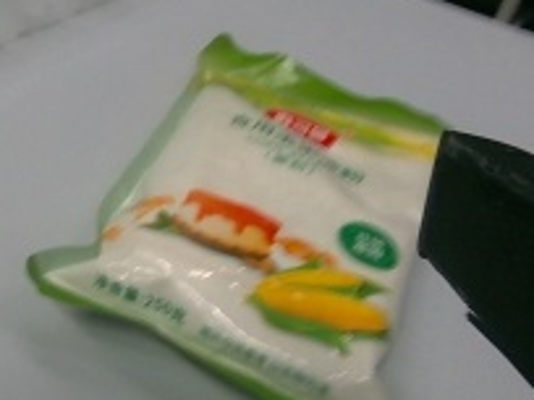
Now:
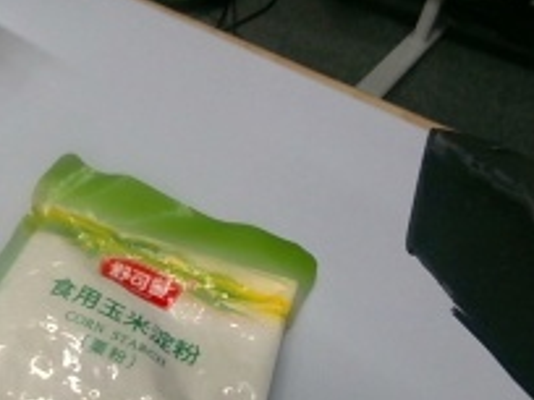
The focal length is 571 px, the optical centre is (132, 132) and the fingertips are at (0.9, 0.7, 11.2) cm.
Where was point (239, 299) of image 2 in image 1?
[392, 145]
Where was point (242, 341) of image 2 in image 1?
[400, 171]
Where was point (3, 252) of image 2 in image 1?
[177, 103]
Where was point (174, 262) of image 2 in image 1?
[329, 117]
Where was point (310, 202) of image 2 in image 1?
[441, 88]
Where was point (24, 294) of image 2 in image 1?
[208, 122]
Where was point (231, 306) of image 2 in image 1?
[386, 149]
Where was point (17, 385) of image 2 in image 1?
[218, 175]
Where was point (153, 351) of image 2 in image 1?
[326, 168]
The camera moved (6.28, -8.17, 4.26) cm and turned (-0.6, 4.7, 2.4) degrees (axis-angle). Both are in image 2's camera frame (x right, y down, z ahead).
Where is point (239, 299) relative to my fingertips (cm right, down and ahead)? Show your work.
Match in image 1: (392, 145)
Lens distortion: small
With the camera's turn undone = (392, 145) rotated by (0.6, -4.7, -2.4) degrees = (338, 129)
Parallax in y = 129 - 299 = -170 px
Pixels from centre = 129 - 132 = -3 px
Depth = (focal length * move down - pixels from centre * move ahead) / parallax = (571 * (-8.17) - (-3) * 4.26) / (-170) = (-4665.07 - (-12.78)) / (-170) = -4652.29 / (-170) = 27.4 cm
Right of the camera = (x - centre x) * depth / focal length = (239 - 132) * 27.4 / 571 = 5.1 cm
Down from the camera = (y - centre y) * depth / focal length = (299 - 132) * 27.4 / 571 = 8.0 cm
Offset = (right, down, depth) - fingertips = (5.1, 8.0, 27.4) - (0.9, 0.7, 11.2) = (4.2, 7.3, 16.2) cm
Is that point where the fingertips would close? no
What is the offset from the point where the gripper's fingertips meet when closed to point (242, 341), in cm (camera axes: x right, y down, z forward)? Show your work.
Match in image 1: (400, 171)
Lens distortion: small
With the camera's turn undone = (400, 171) rotated by (0.6, -4.7, -2.4) degrees = (346, 154)
Parallax in y = 154 - 341 = -187 px
Pixels from centre = 154 - 132 = 22 px
Depth = (focal length * move down - pixels from centre * move ahead) / parallax = (571 * (-8.17) - 22 * 4.26) / (-187) = (-4665.07 - 93.72) / (-187) = -4758.79 / (-187) = 25.4 cm
Right of the camera = (x - centre x) * depth / focal length = (242 - 132) * 25.4 / 571 = 4.9 cm
Down from the camera = (y - centre y) * depth / focal length = (341 - 132) * 25.4 / 571 = 9.3 cm
Offset = (right, down, depth) - fingertips = (4.9, 9.3, 25.4) - (0.9, 0.7, 11.2) = (4.0, 8.6, 14.2) cm
Is that point where the fingertips would close? no
